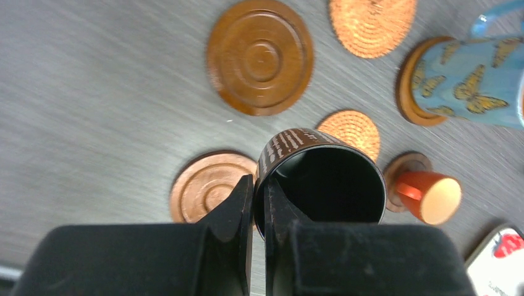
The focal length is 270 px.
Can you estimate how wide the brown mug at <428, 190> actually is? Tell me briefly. The width of the brown mug at <428, 190> is 59 mm.
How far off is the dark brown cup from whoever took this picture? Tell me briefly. The dark brown cup appears at a camera distance of 181 mm.
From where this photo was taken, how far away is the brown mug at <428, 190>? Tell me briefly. Relative to the camera, the brown mug at <428, 190> sits at a depth of 305 mm.
